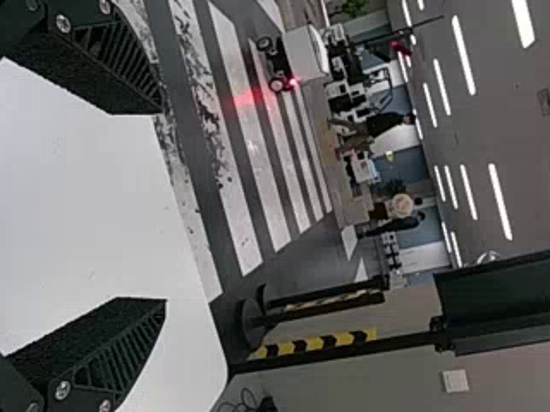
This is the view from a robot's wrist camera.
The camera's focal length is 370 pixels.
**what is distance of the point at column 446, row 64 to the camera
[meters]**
7.07

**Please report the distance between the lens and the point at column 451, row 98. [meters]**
7.35

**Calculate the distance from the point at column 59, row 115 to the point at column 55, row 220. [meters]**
0.13

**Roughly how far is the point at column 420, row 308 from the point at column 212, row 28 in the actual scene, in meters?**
2.72

